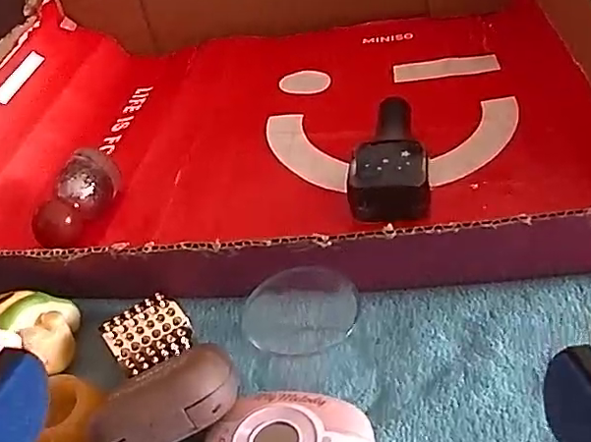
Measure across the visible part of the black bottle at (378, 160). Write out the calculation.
Real span ≈ 3.2 cm
Edges: (351, 160), (427, 160)
Apparent span = 427 - 351 = 76 px
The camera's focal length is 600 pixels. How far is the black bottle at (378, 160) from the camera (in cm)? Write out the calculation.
Depth = focal length × real span / apparent span = 600 × 3.2 / 76 = 25.3 cm
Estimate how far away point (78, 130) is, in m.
0.379
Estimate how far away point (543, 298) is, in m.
0.207
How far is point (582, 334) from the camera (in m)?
0.188
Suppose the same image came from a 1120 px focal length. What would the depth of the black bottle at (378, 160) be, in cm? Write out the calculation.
Depth = focal length × real span / apparent span = 1120 × 3.2 / 76 = 47.2 cm
